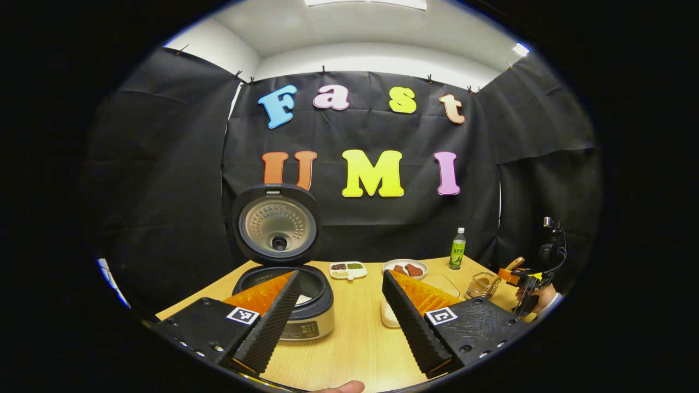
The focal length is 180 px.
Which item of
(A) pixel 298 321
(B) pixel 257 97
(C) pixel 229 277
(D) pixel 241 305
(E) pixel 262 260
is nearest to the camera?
(D) pixel 241 305

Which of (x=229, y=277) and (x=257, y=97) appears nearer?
(x=229, y=277)

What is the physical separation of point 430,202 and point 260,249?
910 mm

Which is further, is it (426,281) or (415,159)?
(415,159)

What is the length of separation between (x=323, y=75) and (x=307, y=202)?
1137mm

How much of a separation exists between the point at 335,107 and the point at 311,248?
942 millimetres

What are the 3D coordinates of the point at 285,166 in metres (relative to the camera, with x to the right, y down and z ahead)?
(-0.355, -0.203, 0.926)

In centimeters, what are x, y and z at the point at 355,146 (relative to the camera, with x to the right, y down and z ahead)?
(4.5, -34.4, 97.6)

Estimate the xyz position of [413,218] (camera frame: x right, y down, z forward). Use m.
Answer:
(0.376, 0.136, 0.951)

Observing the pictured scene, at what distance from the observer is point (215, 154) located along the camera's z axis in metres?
0.78

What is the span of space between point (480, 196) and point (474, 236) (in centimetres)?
30.4

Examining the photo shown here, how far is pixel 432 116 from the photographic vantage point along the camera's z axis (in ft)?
3.15

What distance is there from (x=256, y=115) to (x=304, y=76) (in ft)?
1.55

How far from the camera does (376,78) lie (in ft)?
3.09

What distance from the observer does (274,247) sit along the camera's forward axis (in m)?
0.41

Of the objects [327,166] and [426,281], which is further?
[327,166]

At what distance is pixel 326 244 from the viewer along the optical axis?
0.93 meters

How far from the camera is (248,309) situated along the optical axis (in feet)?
0.23

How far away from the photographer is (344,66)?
94.3 cm

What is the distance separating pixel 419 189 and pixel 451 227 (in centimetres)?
35.5

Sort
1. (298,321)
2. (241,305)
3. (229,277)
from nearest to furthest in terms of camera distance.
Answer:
(241,305), (298,321), (229,277)

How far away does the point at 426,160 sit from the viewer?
0.97 m

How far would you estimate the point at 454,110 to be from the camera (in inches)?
37.21
